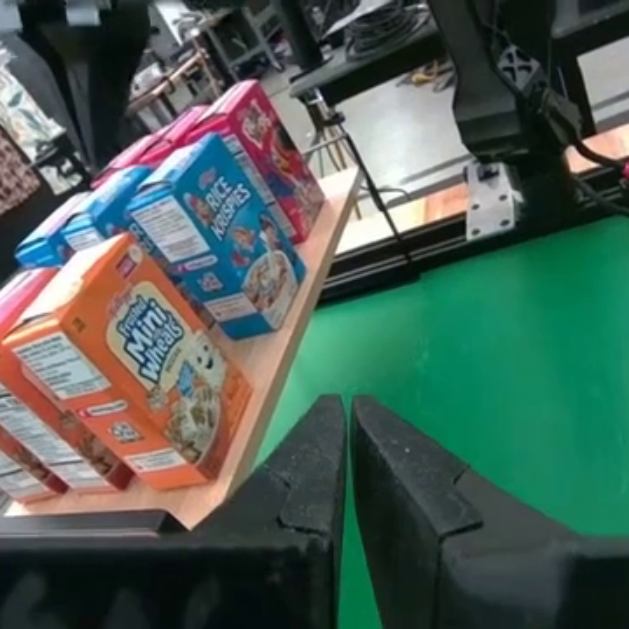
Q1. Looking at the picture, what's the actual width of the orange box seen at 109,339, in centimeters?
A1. It measures about 8 cm.

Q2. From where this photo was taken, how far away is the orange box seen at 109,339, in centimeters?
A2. 26 cm or so.

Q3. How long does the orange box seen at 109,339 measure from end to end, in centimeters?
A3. I make the orange box seen at 109,339 about 13 cm.

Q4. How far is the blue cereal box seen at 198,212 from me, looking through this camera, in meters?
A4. 0.34 m or so.

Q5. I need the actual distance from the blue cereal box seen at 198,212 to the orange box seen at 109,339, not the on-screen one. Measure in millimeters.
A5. Straight line: 113 mm.

